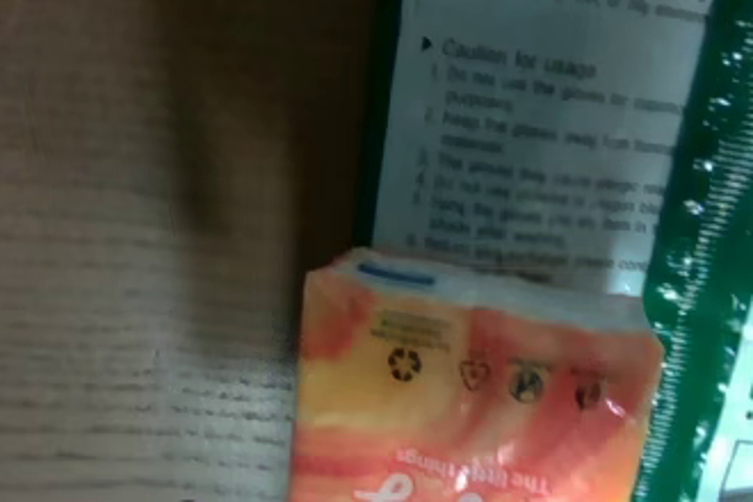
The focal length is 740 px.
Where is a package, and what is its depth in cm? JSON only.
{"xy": [478, 377], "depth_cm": 10.2}
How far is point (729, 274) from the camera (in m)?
0.133
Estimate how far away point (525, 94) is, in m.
0.122
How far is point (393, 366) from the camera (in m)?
0.103
